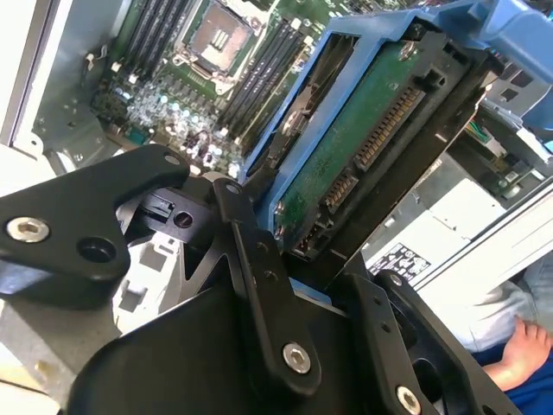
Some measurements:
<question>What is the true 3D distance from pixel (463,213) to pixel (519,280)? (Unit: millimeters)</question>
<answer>934</answer>
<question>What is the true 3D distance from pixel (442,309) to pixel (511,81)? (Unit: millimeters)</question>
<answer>483</answer>
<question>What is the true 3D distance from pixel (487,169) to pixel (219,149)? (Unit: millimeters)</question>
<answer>307</answer>
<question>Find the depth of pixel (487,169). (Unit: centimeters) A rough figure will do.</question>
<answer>35</answer>
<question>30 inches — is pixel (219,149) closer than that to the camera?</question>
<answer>Yes.</answer>
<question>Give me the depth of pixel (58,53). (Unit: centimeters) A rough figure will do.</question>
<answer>26</answer>
